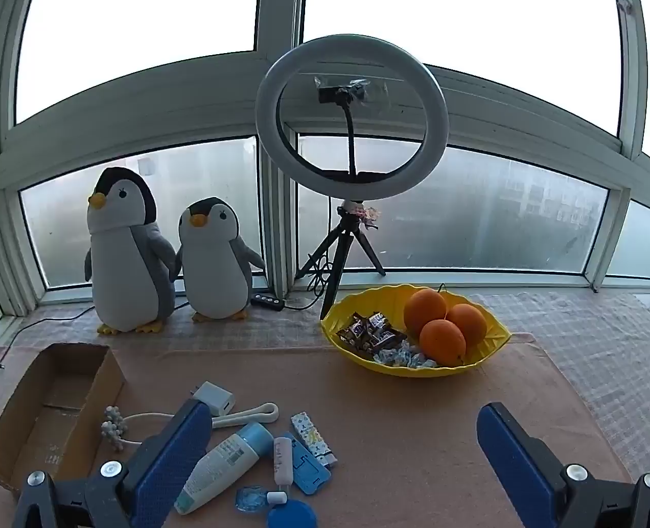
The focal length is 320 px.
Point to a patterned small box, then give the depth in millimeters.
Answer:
(314, 437), 329 millimeters

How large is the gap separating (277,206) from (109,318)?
38.2 centimetres

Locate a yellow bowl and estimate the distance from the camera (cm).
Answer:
[487, 348], 45.0 cm

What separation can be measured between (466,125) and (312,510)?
619mm

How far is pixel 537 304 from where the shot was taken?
0.62 m

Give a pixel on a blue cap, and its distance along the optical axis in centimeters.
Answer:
(255,439), 30.6 centimeters

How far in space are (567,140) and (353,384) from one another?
65.6 cm

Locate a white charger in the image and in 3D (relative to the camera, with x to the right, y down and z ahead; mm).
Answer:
[214,398], at (-146, 168, 364)

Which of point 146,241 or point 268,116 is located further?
point 146,241

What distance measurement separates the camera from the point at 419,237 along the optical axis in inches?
26.06

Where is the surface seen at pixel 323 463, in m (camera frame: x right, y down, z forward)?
(-0.004, 0.218, 0.297)

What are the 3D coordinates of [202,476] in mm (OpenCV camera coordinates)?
(-134, 216, 259)

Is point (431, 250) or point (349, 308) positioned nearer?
point (349, 308)

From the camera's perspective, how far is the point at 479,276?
692mm

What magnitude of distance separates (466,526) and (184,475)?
0.32 meters

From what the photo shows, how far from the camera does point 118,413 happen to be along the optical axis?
31.5 centimetres

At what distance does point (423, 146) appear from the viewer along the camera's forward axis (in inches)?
15.12

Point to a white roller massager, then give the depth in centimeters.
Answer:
[113, 427], 28.8 centimeters

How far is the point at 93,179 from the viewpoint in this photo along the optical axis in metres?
0.52

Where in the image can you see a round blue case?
(292, 522)

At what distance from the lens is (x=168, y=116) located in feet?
1.46

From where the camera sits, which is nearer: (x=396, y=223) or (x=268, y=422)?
(x=268, y=422)

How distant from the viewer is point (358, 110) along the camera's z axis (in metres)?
0.46
